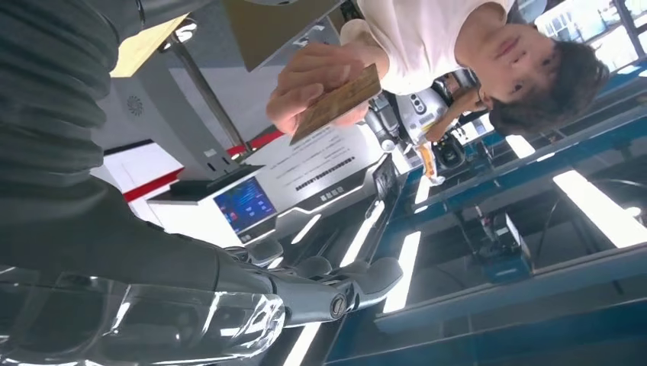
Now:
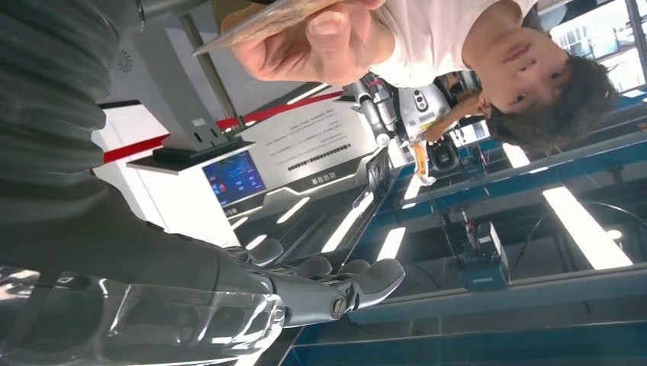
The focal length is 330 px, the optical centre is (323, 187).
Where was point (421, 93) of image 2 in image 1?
[417, 97]
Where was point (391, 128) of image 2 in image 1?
[395, 133]
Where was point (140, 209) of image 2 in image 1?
hidden
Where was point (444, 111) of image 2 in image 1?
[442, 111]
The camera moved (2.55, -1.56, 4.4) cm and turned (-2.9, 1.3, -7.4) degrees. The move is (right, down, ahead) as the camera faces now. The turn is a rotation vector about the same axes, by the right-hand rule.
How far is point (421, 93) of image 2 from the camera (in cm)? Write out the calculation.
Match in image 1: (417, 97)
Lens distortion: small
Without the rotation = (417, 97) rotated by (2.9, -1.3, 7.4) degrees = (422, 92)
Disparity in x = 422 − 421 = 1 px, too small to triangulate
Estimated depth ≈ 205.6 cm
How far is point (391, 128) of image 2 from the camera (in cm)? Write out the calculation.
Match in image 1: (395, 133)
Lens distortion: small
Without the rotation = (395, 133) rotated by (2.9, -1.3, 7.4) degrees = (395, 125)
Disparity in x = 395 − 391 = 4 px, too small to triangulate
Estimated depth ≈ 223.0 cm
